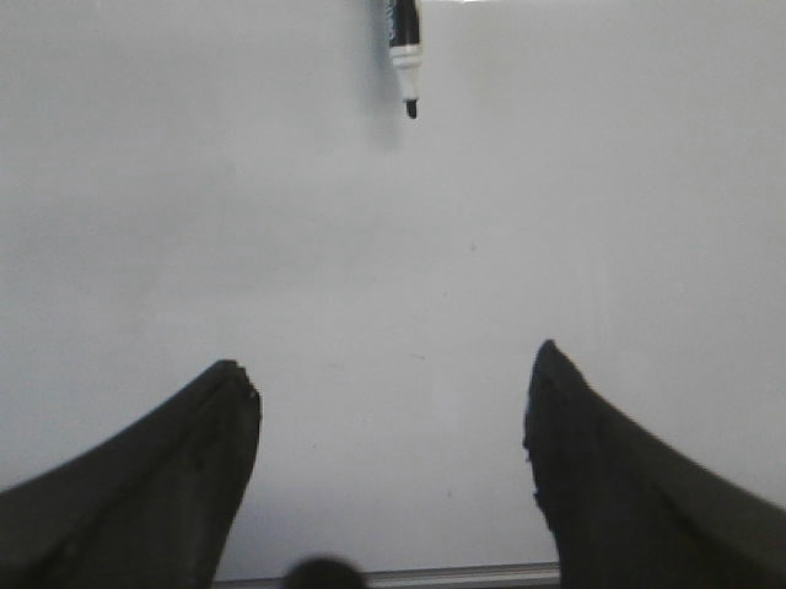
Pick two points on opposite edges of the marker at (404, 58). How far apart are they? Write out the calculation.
Actual size ≈ 1.4 cm
Edge pixels: (390, 59), (421, 58)
Size in the image = √((421 − 390)² + (59 − 58)²) = 31 px
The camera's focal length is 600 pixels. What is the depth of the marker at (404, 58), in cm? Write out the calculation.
Depth = focal length × actual size / size in the image = 600 × 1.4 / 31 = 27.1 cm
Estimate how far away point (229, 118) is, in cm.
29.1
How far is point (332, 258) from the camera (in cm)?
31.9
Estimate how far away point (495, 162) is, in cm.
30.4
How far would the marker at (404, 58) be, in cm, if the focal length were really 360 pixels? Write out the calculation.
Depth = focal length × actual size / size in the image = 360 × 1.4 / 31 = 16.3 cm
